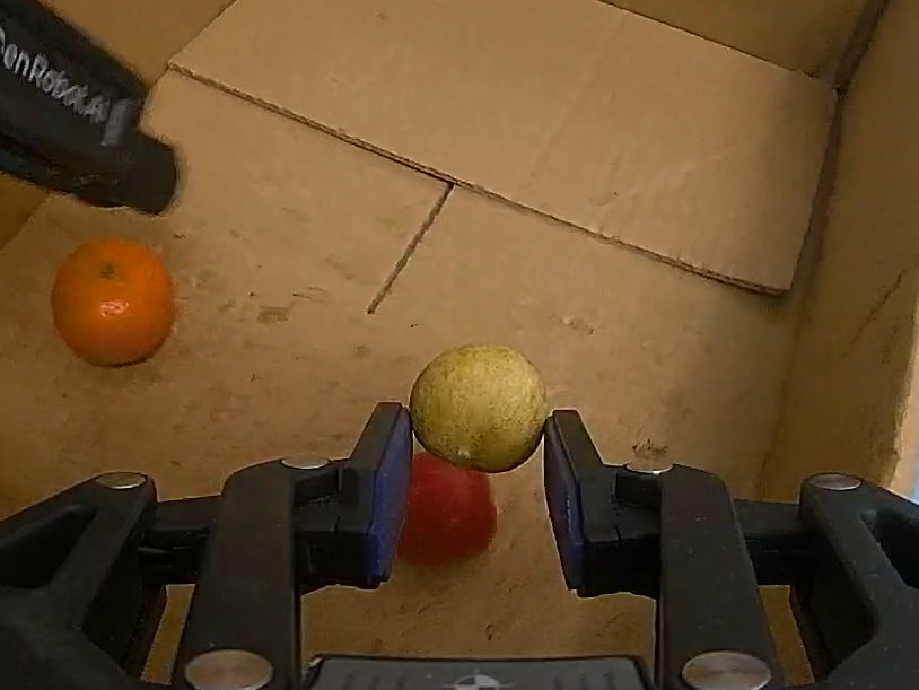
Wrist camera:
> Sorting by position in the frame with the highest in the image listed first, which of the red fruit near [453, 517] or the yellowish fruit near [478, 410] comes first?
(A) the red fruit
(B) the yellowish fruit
(B) the yellowish fruit
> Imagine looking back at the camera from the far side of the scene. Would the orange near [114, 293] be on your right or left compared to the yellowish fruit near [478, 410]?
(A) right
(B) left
(A) right
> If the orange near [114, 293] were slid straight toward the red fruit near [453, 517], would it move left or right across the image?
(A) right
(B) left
(A) right
